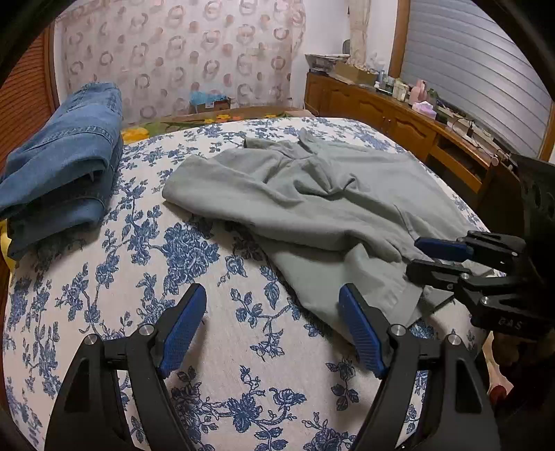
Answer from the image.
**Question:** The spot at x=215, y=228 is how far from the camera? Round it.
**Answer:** 17 cm

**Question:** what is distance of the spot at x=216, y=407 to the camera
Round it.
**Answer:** 9 cm

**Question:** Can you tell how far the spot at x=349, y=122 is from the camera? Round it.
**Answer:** 40 cm

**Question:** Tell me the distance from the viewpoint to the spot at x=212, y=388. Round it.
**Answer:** 9 cm

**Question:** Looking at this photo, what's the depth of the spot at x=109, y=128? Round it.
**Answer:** 16 cm

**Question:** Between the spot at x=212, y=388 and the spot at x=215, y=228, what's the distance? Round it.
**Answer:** 12 cm

